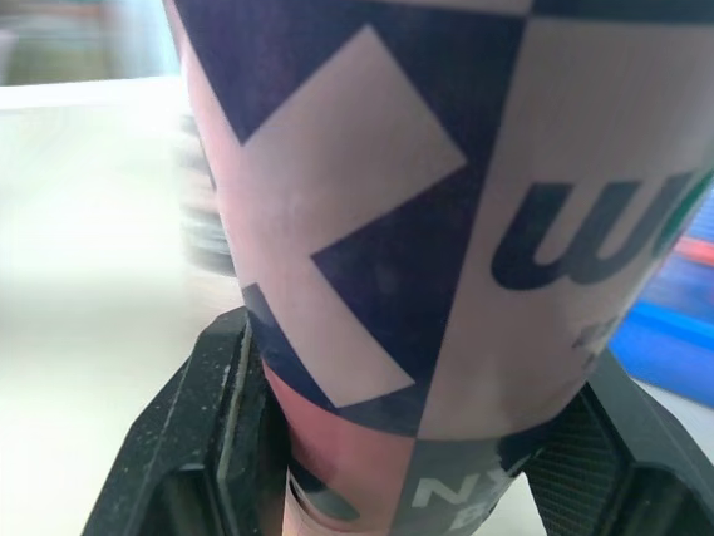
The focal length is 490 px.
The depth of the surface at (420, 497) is 2.5 inches.
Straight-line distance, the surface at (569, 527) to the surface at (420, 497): 0.9 inches.
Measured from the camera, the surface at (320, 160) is 1.9 inches away.
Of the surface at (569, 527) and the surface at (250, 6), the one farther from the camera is the surface at (569, 527).
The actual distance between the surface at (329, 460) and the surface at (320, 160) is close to 1.5 inches.
